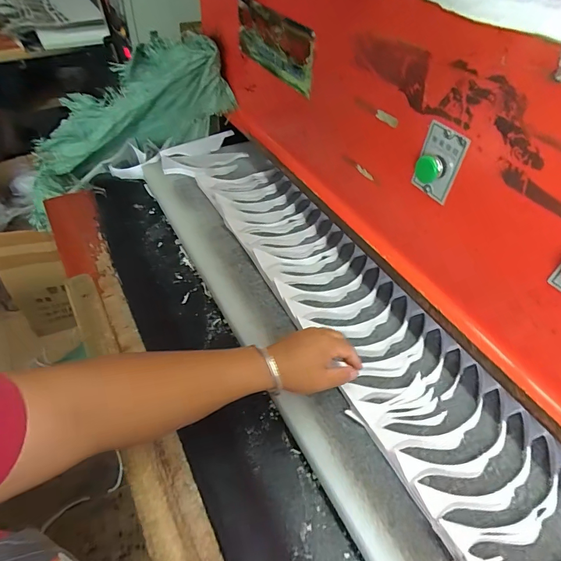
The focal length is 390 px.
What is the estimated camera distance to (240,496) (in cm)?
48.4

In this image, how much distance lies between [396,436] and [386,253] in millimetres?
380

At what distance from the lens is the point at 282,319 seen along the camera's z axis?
640mm

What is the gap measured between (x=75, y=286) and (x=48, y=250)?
85.5cm

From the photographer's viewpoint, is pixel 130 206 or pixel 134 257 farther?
pixel 130 206

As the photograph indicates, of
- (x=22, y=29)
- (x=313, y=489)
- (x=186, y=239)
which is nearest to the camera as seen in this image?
(x=313, y=489)

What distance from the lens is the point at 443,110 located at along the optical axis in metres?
0.469

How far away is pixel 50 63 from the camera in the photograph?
53.84 inches

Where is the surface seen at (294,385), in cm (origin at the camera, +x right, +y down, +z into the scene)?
(1.7, 12.7, 46.8)

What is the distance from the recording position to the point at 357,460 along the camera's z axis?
494mm

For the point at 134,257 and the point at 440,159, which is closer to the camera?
the point at 440,159

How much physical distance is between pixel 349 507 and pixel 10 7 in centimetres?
188.4

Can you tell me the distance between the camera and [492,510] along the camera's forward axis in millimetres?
461

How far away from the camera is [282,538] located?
457mm

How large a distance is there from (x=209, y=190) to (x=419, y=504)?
67.9 cm

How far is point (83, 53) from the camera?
54.42 inches

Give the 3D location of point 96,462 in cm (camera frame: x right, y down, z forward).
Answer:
(-61.3, 60.9, 129.7)

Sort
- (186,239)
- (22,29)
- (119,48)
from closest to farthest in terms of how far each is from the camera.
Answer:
(186,239), (119,48), (22,29)

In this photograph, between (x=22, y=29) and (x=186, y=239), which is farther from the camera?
(x=22, y=29)

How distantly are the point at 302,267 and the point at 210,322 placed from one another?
190mm

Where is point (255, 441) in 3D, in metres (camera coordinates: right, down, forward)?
(-0.034, 0.221, 0.533)

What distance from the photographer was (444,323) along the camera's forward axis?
21.73 inches

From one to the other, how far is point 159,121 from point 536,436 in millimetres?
976
